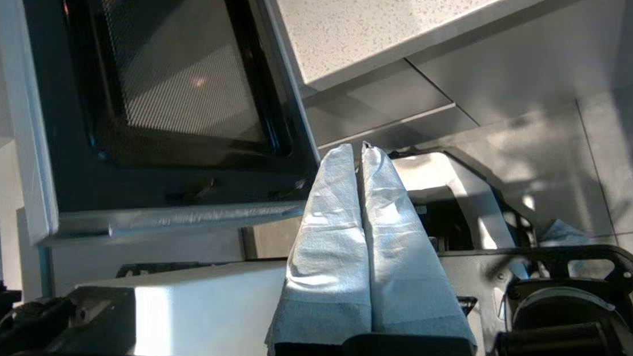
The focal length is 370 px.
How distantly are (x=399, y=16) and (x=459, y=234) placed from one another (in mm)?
659

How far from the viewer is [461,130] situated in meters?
1.047

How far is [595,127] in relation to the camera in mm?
916

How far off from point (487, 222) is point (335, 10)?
0.651 m

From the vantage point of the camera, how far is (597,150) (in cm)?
91.7

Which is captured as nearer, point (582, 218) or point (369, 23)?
point (369, 23)

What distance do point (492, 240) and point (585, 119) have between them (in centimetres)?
40.7

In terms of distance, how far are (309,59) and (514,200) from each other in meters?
0.834

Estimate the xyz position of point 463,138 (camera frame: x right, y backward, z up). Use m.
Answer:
(0.431, -1.082, 0.116)

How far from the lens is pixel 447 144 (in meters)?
1.110

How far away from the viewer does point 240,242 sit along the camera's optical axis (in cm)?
146.3

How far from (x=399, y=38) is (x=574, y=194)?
840 mm

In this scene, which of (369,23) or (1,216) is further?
(1,216)

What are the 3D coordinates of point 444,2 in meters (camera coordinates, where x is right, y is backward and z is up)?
(0.120, -0.347, 0.166)

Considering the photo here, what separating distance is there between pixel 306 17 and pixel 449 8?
0.164 m

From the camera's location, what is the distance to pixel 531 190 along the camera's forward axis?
99.6 centimetres

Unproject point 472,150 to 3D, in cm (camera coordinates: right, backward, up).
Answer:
(45.1, -106.9, 8.0)

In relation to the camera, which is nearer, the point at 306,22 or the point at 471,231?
the point at 306,22

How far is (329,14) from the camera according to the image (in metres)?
0.413

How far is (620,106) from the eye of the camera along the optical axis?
885 mm

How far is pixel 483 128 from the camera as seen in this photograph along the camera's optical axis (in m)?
1.055
